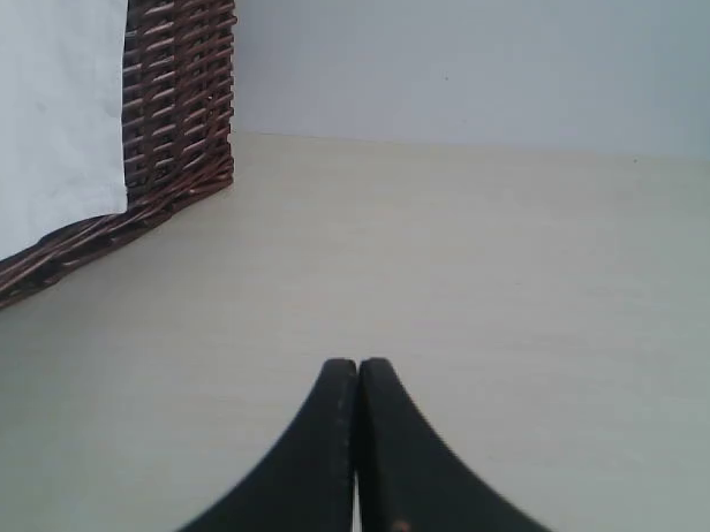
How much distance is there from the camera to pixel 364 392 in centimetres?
10.1

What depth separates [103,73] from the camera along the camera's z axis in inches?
13.71

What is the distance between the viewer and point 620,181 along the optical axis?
62.2cm

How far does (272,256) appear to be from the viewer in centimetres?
46.5

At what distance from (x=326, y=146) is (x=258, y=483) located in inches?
23.34

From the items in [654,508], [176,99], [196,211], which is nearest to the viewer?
[654,508]

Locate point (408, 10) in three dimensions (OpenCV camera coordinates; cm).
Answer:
(5.6, -26.6, 58.5)

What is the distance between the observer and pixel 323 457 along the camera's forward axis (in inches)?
3.16

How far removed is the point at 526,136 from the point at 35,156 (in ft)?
1.72

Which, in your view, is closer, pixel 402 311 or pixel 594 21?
pixel 402 311

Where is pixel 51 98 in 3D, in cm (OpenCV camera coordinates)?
(-17.4, -9.6, 32.5)

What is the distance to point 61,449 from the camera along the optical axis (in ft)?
1.01

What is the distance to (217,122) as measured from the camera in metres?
0.50

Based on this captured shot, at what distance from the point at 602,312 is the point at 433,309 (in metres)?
0.13

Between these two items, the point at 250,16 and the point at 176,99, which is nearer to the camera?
the point at 176,99

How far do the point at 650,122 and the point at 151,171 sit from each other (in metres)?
0.55

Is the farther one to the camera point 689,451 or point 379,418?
point 689,451

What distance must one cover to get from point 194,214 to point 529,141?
40.1 centimetres

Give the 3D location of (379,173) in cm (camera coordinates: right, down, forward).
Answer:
(2.6, -9.8, 59.8)

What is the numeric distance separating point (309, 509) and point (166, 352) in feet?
1.07

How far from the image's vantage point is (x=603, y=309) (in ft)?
1.44

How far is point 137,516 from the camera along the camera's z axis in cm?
28.4

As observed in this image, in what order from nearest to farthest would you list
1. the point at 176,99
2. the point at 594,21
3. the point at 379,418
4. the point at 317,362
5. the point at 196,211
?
the point at 379,418
the point at 317,362
the point at 176,99
the point at 196,211
the point at 594,21
